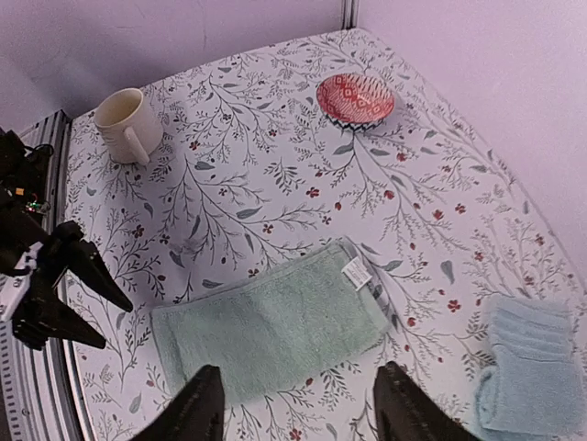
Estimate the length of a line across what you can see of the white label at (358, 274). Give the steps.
Real size ≈ 3.1 cm
Edge pixels: (349, 263), (365, 283)
Apparent size = √((365 - 349)² + (283 - 263)²) = 26 px
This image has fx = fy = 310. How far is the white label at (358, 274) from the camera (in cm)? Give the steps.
Depth = focal length × real size / apparent size = 310 × 3.1 / 26 = 37.0 cm
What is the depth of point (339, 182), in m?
0.428
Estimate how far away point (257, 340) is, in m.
0.329
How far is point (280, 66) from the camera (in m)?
0.570
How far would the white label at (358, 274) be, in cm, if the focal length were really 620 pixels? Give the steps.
Depth = focal length × real size / apparent size = 620 × 3.1 / 26 = 73.9 cm
